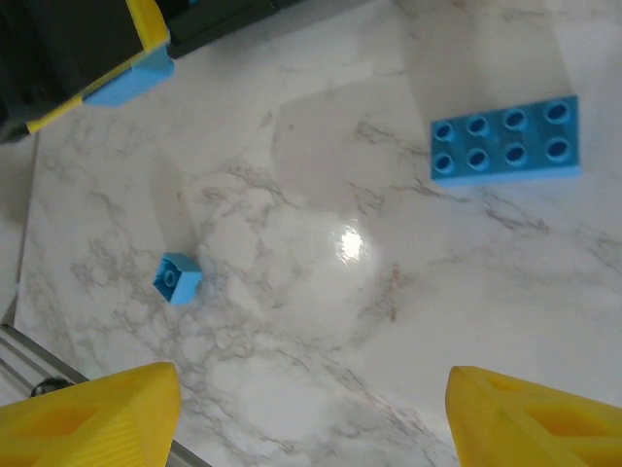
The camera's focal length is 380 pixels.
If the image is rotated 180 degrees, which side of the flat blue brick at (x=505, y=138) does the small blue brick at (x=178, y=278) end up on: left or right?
right
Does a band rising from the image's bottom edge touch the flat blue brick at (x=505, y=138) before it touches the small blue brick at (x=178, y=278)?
no
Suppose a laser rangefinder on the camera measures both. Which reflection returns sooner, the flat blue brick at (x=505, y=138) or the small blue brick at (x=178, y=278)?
the flat blue brick
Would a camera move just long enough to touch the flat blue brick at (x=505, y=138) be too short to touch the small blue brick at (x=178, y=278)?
yes
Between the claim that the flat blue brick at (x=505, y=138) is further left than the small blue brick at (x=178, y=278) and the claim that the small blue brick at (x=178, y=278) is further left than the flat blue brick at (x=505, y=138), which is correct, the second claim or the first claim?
the second claim
